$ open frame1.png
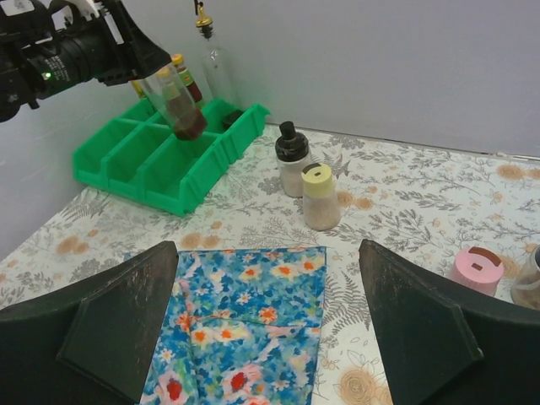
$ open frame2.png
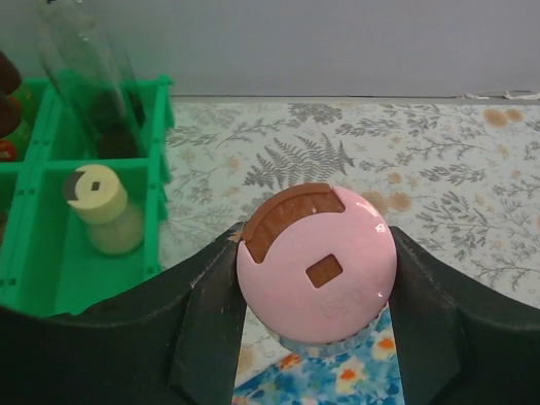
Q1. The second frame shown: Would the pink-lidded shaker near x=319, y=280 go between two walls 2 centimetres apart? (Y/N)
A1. N

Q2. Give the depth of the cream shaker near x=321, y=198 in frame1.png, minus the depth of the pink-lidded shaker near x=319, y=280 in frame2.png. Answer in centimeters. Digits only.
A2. 40.2

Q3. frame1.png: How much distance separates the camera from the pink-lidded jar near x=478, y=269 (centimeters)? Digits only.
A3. 35.2

